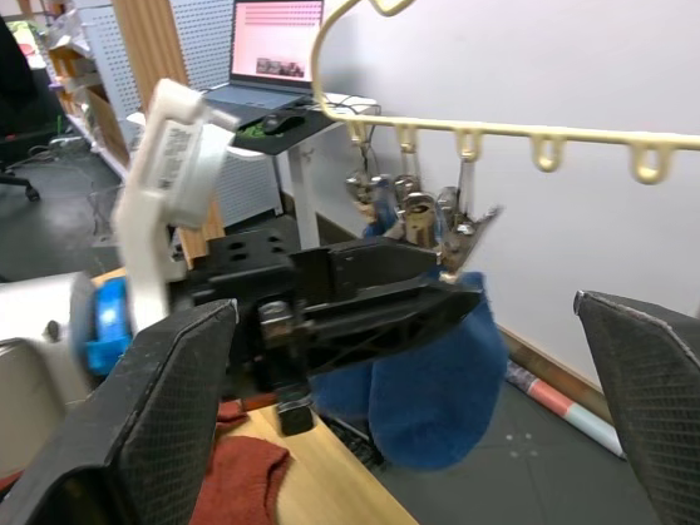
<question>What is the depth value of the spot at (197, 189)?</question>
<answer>about 15.9 centimetres</answer>
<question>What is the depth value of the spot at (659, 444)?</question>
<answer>about 7.6 centimetres</answer>
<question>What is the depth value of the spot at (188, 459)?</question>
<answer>about 7.8 centimetres</answer>
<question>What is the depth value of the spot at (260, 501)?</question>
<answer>about 38.4 centimetres</answer>
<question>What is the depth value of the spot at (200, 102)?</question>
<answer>about 15.0 centimetres</answer>
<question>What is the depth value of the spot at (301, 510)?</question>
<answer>about 37.7 centimetres</answer>
